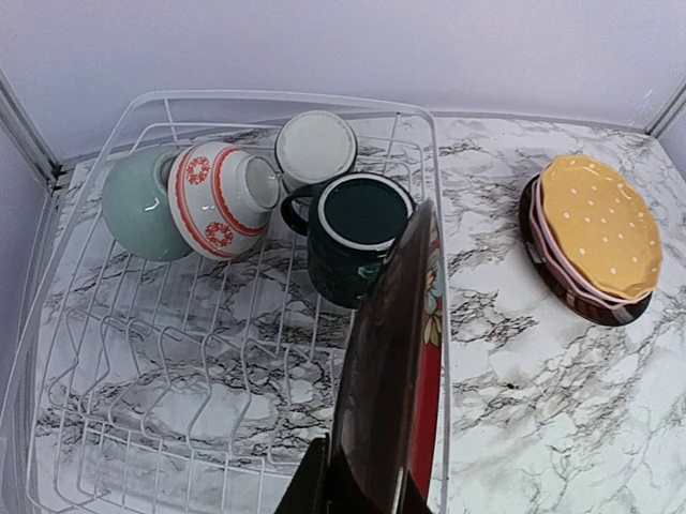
the spot at pixel x=274, y=439 depth (from camera) (cm):
28.3
the spot at pixel x=250, y=458 depth (from camera) (cm):
27.3
the spot at pixel x=303, y=118 depth (from camera) (cm):
28.2
the spot at pixel x=352, y=48 depth (from camera) (cm):
39.9
the spot at pixel x=166, y=201 depth (from camera) (cm):
27.1
the spot at pixel x=127, y=218 depth (from camera) (cm):
27.4
